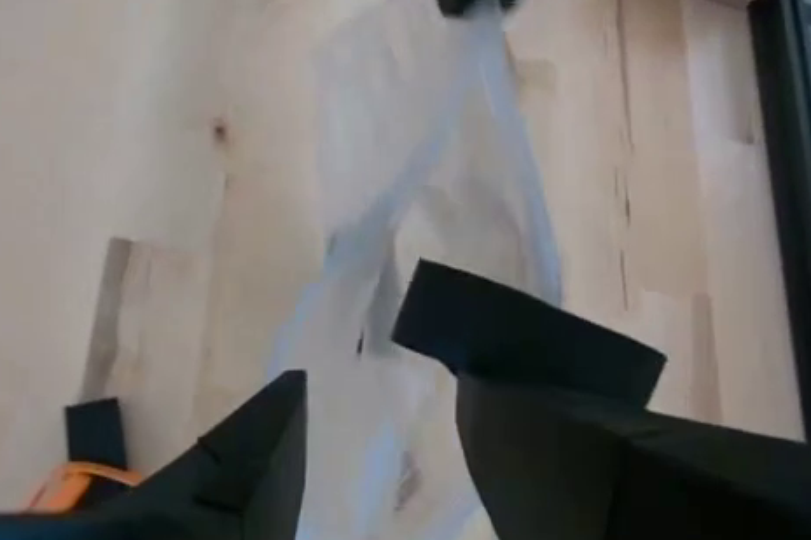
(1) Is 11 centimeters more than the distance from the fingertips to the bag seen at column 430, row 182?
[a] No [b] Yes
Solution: a
